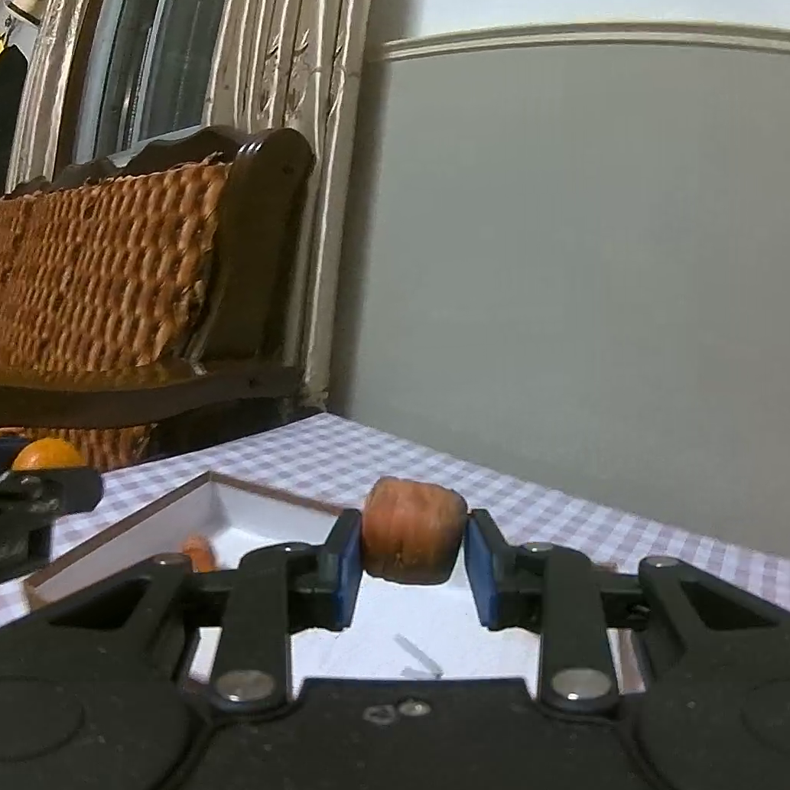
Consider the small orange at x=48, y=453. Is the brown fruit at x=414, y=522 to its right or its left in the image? right
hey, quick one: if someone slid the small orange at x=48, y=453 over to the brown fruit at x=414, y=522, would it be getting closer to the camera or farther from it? closer
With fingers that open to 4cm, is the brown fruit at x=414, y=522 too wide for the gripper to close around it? nope
